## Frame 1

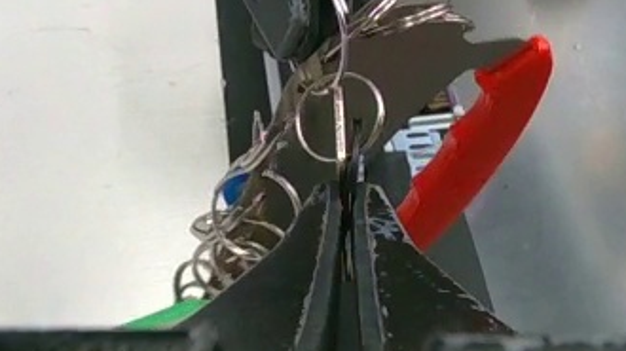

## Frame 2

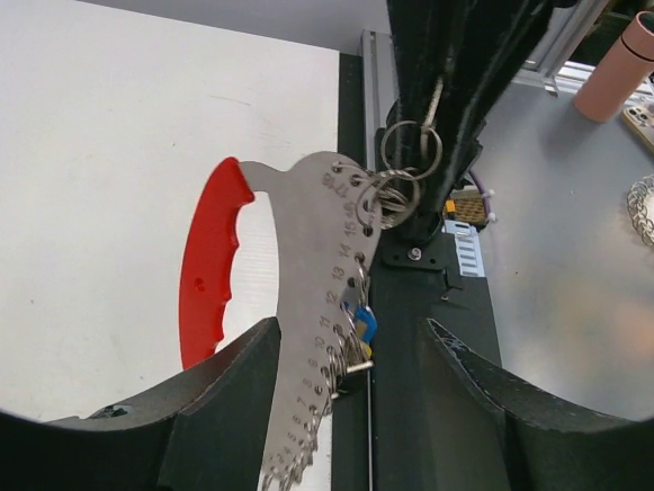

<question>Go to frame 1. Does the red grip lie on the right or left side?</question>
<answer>right</answer>
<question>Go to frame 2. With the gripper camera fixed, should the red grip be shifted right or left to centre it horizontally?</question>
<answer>right</answer>
